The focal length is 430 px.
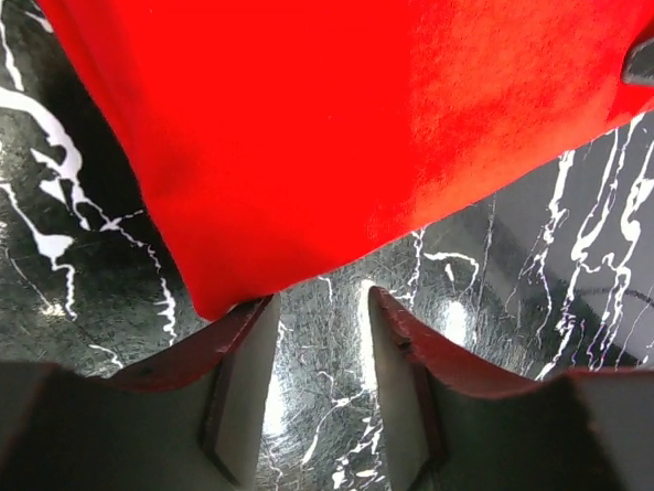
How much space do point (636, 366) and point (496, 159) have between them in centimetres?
34.9

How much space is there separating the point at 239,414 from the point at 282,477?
141 mm

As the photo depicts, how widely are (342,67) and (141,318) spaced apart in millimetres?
95

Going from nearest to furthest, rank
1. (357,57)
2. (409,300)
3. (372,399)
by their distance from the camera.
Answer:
(357,57) < (409,300) < (372,399)

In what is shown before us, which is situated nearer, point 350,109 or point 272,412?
point 350,109

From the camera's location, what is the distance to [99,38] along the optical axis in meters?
0.087

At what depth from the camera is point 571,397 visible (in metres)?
0.034

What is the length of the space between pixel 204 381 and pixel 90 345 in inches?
3.23

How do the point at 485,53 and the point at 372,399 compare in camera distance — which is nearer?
the point at 485,53

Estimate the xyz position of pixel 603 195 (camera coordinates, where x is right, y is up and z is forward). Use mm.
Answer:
(146, 26, 226)

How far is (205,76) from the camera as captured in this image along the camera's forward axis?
0.097 meters

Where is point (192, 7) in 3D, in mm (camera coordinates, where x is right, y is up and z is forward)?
(-29, 51, 91)

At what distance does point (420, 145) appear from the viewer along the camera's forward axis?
0.130m

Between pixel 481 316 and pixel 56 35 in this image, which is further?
pixel 481 316

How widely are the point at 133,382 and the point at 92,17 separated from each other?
0.235 feet

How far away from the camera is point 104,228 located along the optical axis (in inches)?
4.56

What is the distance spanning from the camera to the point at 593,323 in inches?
11.59

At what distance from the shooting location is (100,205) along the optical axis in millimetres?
113

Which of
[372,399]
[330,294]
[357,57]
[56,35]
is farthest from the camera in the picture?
[372,399]

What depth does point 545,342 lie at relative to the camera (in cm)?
27.2

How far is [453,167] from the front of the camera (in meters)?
0.139

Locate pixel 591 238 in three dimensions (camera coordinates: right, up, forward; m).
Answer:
(0.149, 0.004, 0.240)
